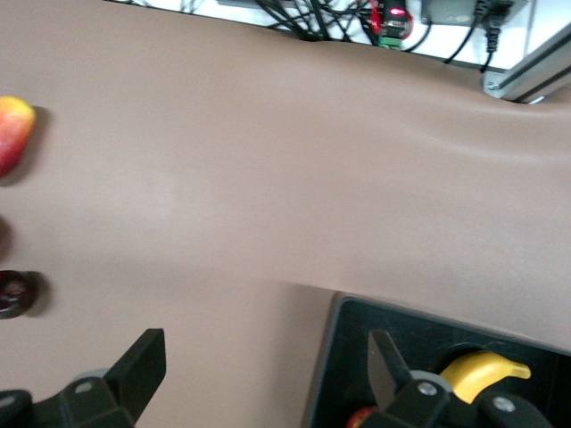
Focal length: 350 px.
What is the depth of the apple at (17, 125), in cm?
45.1
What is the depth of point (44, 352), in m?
0.459
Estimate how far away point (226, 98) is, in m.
0.471
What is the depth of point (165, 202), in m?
0.465
